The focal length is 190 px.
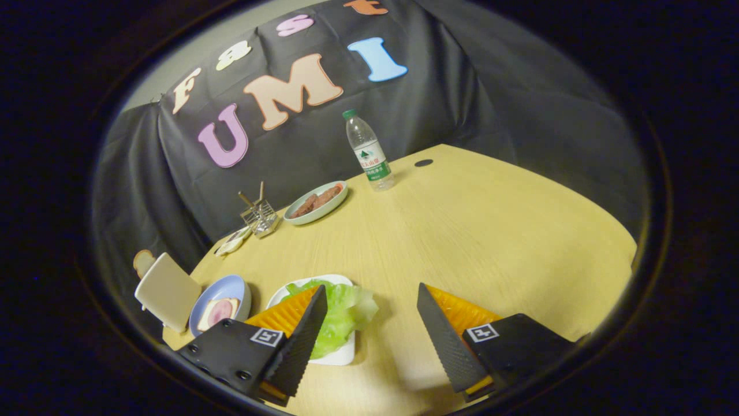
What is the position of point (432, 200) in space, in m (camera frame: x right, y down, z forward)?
(0.112, -0.032, 0.353)

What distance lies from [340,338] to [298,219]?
395 mm

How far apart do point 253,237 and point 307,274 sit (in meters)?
0.430

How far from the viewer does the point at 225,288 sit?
0.996 feet

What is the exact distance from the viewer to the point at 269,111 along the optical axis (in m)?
0.630

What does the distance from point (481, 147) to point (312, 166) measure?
2.590ft

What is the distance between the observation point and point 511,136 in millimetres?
632

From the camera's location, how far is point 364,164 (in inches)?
17.85

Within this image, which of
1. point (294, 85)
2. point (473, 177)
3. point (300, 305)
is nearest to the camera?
point (300, 305)

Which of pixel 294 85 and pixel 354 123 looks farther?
pixel 294 85

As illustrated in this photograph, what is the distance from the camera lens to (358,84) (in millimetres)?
619

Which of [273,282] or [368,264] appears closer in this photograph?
[368,264]

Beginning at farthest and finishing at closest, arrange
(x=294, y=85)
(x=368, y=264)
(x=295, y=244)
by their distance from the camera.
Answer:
(x=294, y=85), (x=295, y=244), (x=368, y=264)

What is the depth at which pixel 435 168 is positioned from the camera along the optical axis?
49.5cm

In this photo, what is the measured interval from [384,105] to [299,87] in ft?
1.281

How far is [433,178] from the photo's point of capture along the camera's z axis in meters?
0.444

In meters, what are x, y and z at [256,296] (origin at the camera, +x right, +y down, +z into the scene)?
(-0.229, 0.180, 0.281)

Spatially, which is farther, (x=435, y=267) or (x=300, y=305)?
(x=435, y=267)

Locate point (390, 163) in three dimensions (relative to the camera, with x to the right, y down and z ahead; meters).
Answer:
(0.060, -0.222, 0.688)

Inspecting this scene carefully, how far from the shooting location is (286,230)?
512 millimetres

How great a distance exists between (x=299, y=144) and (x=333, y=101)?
0.875 feet

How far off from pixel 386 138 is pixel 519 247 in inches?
27.69

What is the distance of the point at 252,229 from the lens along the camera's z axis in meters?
0.525
